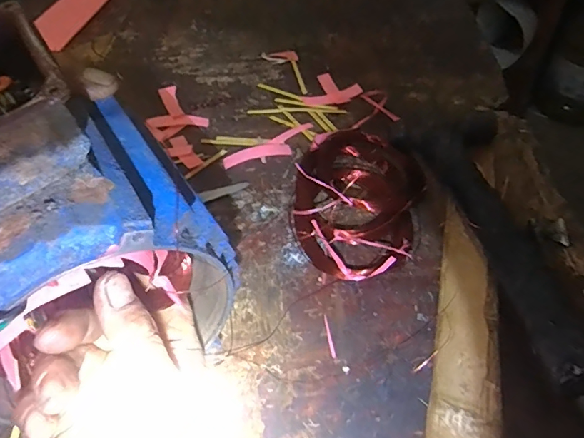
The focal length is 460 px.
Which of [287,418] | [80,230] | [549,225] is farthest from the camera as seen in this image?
[549,225]

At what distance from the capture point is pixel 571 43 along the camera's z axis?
1334 mm

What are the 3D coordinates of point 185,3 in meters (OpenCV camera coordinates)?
(-0.163, -0.332, 0.704)

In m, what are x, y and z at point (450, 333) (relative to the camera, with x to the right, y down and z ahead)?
(0.110, 0.080, 0.318)

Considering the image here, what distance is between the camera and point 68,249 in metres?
0.20

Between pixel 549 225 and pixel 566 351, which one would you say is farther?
pixel 549 225

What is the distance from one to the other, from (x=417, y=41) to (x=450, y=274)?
0.38 meters

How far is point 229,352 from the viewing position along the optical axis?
33.1cm

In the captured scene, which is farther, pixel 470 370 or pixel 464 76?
pixel 464 76

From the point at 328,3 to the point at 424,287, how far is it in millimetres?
512

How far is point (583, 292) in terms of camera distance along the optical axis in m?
0.35

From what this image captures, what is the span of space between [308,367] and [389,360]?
5.7 cm

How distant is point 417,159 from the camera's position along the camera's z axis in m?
0.43

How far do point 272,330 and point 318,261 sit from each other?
70 millimetres

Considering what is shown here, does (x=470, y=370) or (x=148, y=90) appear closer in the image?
(x=470, y=370)

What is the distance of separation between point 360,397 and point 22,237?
0.731 feet

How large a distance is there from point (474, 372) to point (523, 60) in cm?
139.4

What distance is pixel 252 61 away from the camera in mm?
596

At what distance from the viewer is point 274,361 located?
324 mm

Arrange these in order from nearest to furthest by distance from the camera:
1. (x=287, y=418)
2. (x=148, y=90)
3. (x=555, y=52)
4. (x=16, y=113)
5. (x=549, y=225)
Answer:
(x=16, y=113) → (x=287, y=418) → (x=549, y=225) → (x=148, y=90) → (x=555, y=52)

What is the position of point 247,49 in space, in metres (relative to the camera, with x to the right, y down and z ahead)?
(-0.060, -0.228, 0.616)

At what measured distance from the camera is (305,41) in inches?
24.35

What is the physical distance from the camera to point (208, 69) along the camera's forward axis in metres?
0.58
